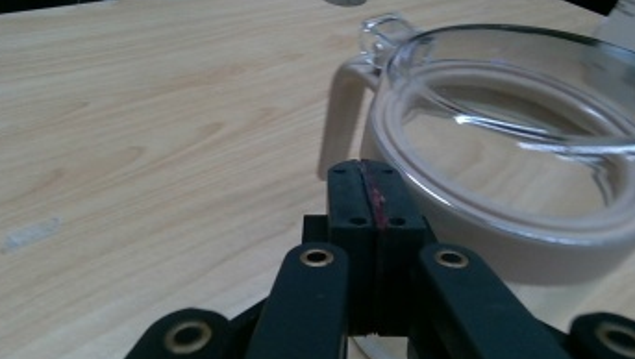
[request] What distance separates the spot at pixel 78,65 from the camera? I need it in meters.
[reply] 0.295 m.
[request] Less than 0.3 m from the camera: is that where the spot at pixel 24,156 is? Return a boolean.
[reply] True
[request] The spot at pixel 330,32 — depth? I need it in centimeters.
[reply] Estimated at 36.6 cm.
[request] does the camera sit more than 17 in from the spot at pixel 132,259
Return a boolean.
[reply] False
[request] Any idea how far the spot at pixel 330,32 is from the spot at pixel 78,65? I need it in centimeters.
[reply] roughly 20.8 cm
